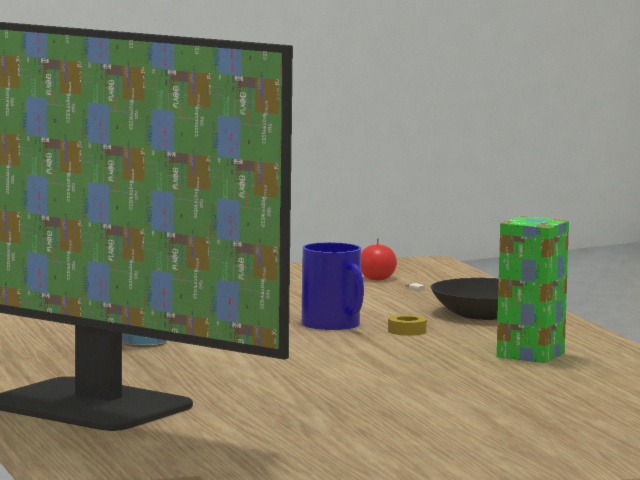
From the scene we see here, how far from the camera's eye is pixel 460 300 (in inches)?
143.29

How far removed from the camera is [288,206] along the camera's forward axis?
9.523 feet

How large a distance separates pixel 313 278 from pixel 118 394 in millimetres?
543

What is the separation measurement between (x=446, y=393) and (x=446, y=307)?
1.604 ft

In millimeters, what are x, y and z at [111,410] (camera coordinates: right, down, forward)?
(-255, 208, 3055)

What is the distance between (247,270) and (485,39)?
179.82 inches

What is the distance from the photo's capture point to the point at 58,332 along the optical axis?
3543 mm

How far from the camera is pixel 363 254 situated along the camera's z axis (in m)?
3.947

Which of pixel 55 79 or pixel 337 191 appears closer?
pixel 55 79

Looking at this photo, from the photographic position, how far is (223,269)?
9.722 ft

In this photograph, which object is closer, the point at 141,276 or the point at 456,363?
the point at 141,276

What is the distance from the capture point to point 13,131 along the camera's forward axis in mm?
3118

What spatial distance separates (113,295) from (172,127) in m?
0.233

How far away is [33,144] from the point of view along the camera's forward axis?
3.102 meters

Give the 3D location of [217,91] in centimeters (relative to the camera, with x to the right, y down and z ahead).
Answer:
(-12.0, -17.4, 293.3)

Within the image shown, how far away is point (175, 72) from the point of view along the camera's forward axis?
116.67 inches

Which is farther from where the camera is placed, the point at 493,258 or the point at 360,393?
the point at 493,258
